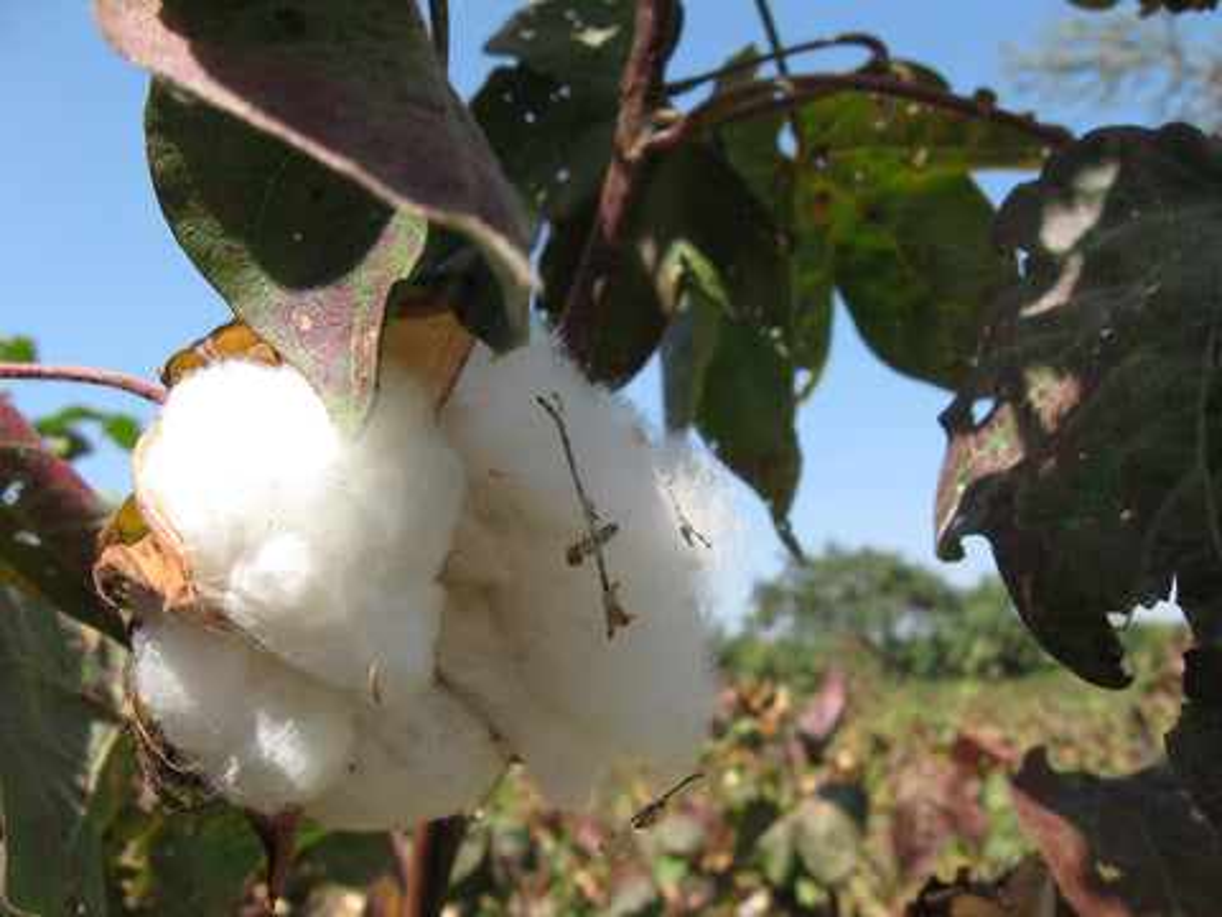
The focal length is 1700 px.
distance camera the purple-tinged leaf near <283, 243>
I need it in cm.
21.8
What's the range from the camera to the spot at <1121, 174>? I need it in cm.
26.9
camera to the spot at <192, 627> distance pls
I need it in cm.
24.3
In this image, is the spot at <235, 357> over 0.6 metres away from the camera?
No.
